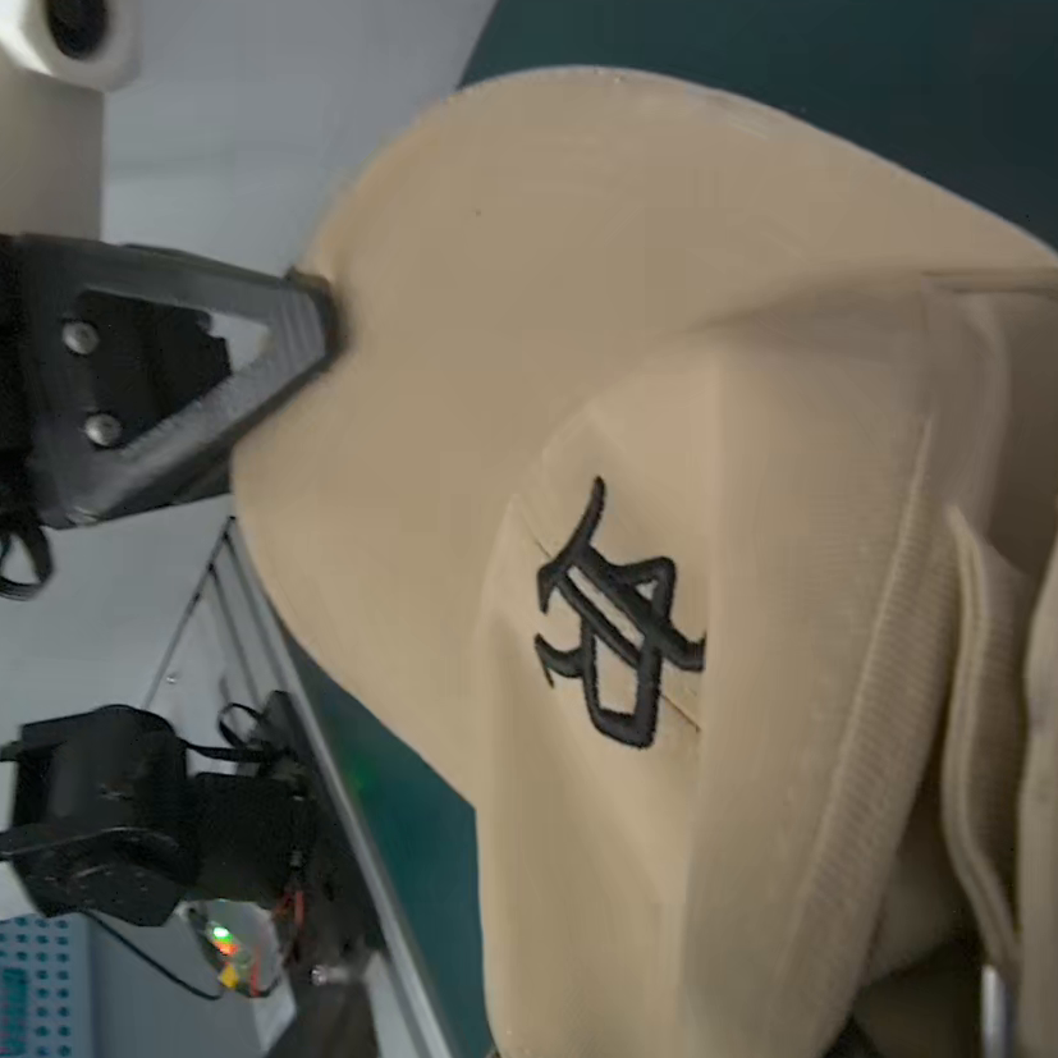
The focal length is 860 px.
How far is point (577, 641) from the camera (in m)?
0.162
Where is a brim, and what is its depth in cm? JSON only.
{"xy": [585, 210], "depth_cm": 17.6}
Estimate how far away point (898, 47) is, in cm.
33.0
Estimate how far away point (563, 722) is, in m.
0.162
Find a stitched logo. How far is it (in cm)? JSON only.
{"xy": [619, 600], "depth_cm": 15.7}
